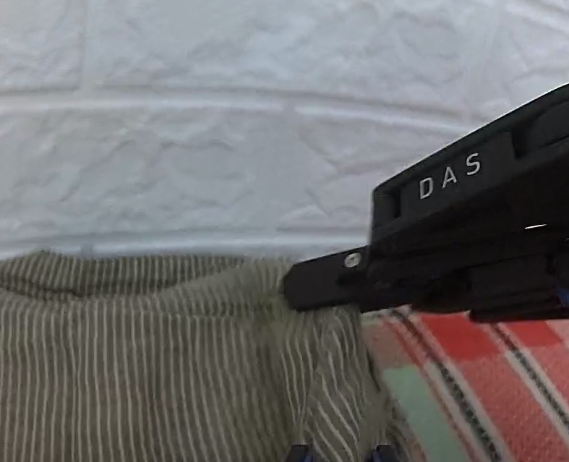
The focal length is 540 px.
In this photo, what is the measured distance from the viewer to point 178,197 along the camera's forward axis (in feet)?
0.86

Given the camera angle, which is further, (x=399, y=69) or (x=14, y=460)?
(x=399, y=69)

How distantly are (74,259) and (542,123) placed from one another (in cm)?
20.8

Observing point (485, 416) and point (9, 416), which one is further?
point (485, 416)

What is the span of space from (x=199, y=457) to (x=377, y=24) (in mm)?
201

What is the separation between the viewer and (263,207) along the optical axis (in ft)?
0.92

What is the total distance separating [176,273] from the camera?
26.4 cm

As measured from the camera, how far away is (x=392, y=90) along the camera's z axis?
0.26m

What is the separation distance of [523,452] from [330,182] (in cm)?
16.2

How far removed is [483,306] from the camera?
19.2 centimetres

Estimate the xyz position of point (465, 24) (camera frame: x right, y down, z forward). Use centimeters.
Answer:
(8.8, -10.8, 25.4)

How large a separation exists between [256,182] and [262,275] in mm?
49

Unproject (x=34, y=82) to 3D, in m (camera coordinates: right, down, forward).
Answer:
(-0.108, -0.067, 0.213)

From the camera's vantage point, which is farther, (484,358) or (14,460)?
(484,358)

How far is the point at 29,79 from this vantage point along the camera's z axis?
0.692 ft

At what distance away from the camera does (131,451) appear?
0.550 feet

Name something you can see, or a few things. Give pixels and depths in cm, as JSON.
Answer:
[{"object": "white brick-pattern wall", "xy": [181, 58], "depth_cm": 22.8}, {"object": "striped olive garment", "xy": [37, 390], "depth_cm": 18.3}]

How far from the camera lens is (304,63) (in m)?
0.24
